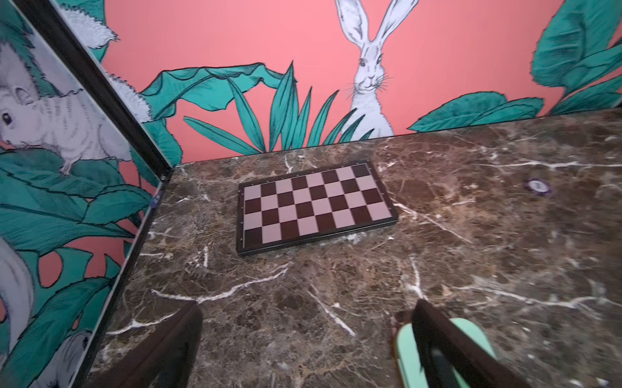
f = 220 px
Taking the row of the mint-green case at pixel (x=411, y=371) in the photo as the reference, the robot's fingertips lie above it.
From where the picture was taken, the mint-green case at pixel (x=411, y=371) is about 26 cm away.
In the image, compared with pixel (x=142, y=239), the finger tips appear lower.
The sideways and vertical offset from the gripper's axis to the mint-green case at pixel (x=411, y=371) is 12 cm right and 21 cm down.
